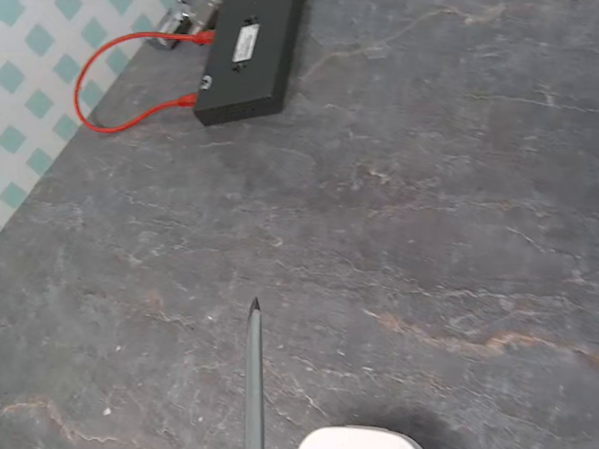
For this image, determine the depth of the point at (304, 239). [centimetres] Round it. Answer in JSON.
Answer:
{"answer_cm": 47}
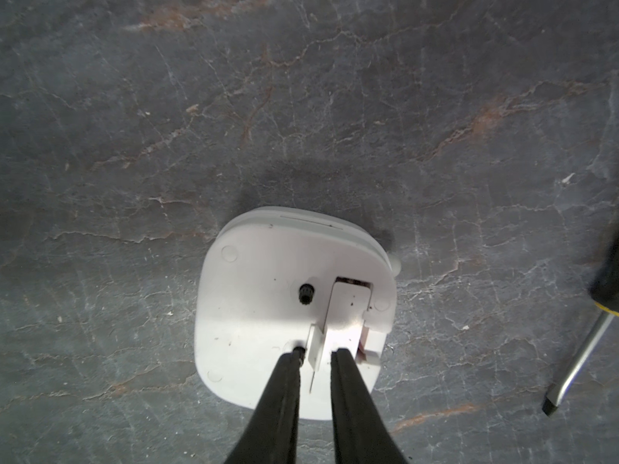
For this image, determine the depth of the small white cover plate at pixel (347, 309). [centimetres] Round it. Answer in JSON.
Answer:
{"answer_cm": 12}
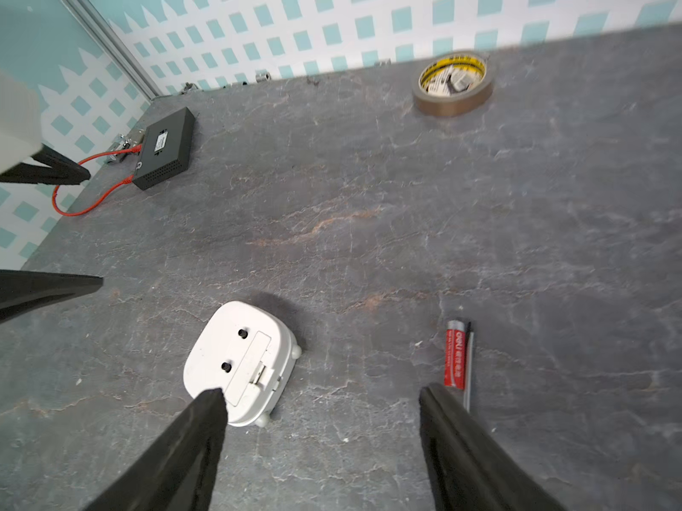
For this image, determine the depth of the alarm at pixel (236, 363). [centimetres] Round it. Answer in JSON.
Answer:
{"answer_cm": 25}
